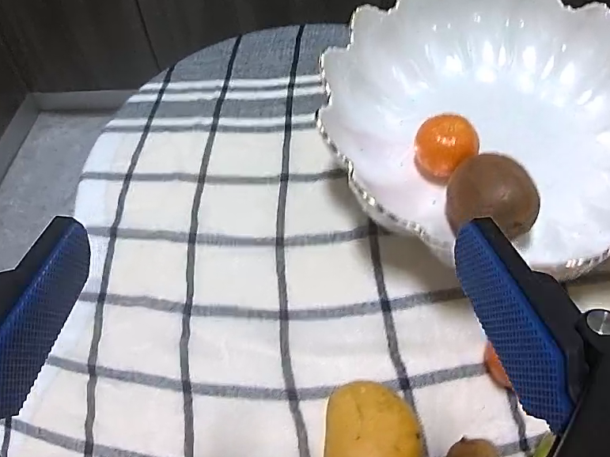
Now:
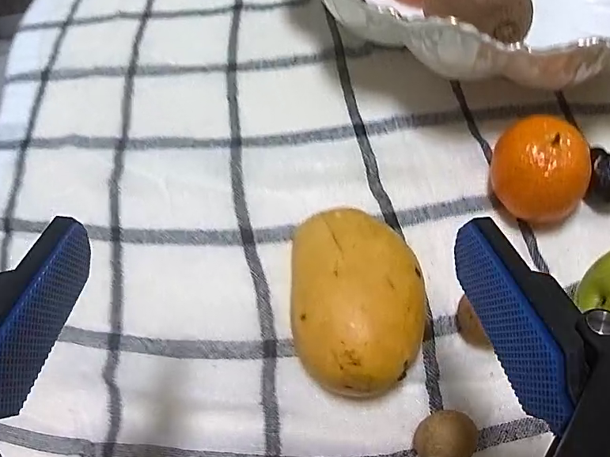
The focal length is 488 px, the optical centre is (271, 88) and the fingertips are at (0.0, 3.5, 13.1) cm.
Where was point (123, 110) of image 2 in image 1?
[186, 276]
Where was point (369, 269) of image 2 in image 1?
[382, 436]
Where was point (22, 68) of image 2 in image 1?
[92, 221]
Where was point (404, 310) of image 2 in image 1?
out of view
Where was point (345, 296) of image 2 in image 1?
[363, 455]
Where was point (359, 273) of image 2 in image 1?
[375, 439]
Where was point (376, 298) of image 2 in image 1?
out of view
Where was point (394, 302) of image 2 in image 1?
out of view
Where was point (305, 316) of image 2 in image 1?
out of view
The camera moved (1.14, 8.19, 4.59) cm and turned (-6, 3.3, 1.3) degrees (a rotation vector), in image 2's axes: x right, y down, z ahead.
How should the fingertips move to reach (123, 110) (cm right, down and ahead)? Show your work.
Same point in image 1: (186, 276)
Lens distortion: too large to triangulate
Depth by eye ~ 26.4 cm
Right of the camera ~ -8.3 cm
Down from the camera ~ 1.2 cm
From the fingertips = (right, down, depth) - fingertips = (-8.3, 1.2, 26.4) - (0.0, 3.5, 13.1) = (-8.3, -2.3, 13.3) cm
Between the fingers? no
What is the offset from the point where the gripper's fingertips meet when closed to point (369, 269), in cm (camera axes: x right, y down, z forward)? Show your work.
Same point in image 1: (382, 436)
Lens distortion: too large to triangulate
Depth by eye ~ 15.7 cm
Right of the camera ~ 3.3 cm
Down from the camera ~ 6.2 cm
From the fingertips = (right, down, depth) - fingertips = (3.3, 6.2, 15.7) - (0.0, 3.5, 13.1) = (3.3, 2.7, 2.6) cm
Between the fingers? no
